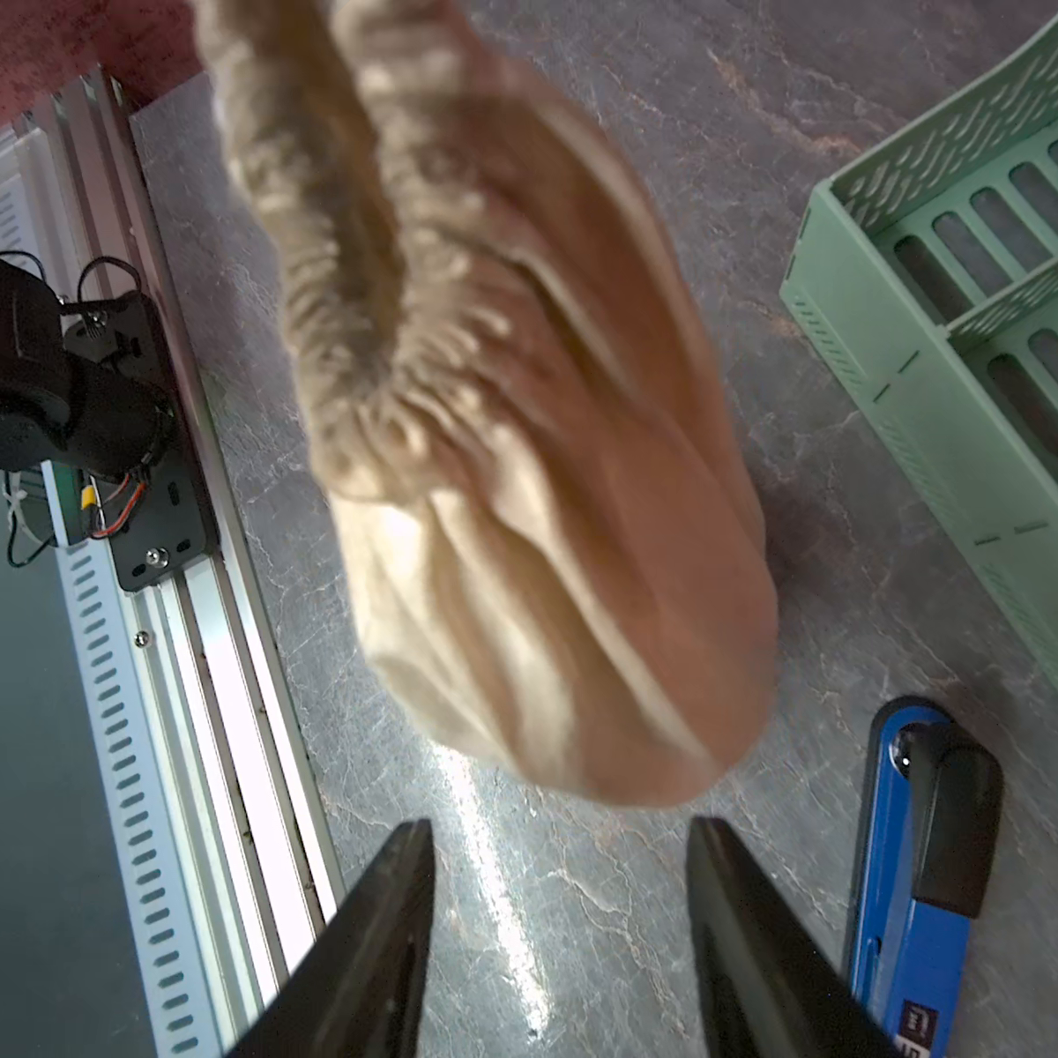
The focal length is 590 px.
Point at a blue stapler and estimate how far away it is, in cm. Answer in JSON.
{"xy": [935, 777], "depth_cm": 24.4}
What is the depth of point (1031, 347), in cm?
31.4
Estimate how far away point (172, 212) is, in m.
0.448
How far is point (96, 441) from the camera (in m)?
0.360
